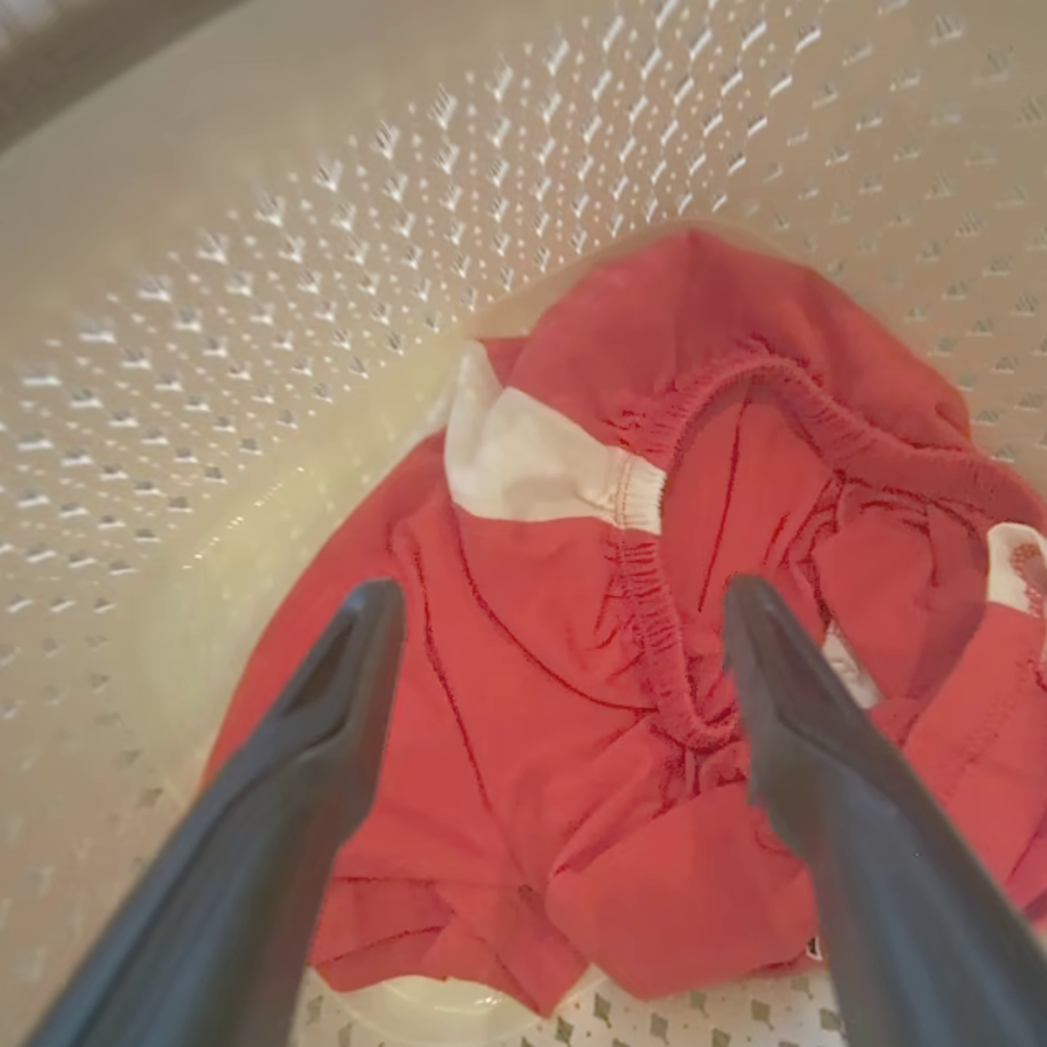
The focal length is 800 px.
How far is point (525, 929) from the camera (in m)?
0.231
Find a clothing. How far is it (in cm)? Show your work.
Location: (558, 693)
Opposite edges: (569, 288), (714, 985)
Size in pixels = √((714 - 569)² + (985 - 288)²) = 712 px
Real size ≈ 19.0 cm
Depth = focal length × real size / size in pixels = 800 × 19.0 / 712 = 21.3 cm
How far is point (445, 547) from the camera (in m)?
0.229
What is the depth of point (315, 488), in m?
0.226
